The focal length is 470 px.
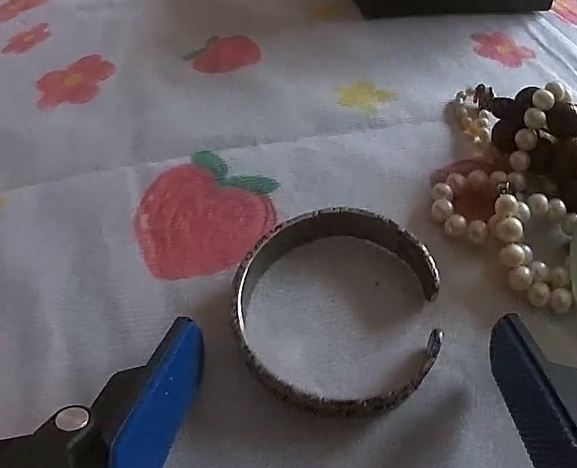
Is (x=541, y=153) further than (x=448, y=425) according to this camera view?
Yes

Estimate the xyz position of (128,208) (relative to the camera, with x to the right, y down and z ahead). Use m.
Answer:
(-0.056, -0.008, 0.159)

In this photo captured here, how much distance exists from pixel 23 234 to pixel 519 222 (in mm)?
169

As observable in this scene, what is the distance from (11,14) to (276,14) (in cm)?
20.4

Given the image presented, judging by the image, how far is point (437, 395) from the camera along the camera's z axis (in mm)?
116

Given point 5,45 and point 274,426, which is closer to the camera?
point 274,426

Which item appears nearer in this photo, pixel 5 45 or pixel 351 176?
pixel 351 176

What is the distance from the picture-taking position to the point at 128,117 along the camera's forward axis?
7.48 inches

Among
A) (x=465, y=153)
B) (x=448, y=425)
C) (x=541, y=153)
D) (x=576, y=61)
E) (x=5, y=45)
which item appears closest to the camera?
(x=448, y=425)

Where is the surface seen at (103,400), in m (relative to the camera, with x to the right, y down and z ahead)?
(-0.038, 0.034, 0.086)

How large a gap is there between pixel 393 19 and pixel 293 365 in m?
0.19

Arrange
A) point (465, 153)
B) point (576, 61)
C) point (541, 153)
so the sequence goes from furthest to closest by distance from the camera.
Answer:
point (576, 61), point (465, 153), point (541, 153)

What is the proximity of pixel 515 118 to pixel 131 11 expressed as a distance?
0.23 m

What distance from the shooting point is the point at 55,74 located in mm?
217

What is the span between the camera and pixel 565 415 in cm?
7.1

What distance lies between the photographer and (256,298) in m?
0.14

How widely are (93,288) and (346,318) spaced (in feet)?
0.26

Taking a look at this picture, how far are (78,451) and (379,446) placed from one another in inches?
2.84

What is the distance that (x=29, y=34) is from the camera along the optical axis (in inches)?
9.85

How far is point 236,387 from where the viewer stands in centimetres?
12.1

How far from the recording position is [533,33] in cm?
22.7

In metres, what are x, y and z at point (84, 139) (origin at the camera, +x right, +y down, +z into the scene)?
(-0.086, -0.038, 0.183)

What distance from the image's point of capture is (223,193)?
16.2 centimetres
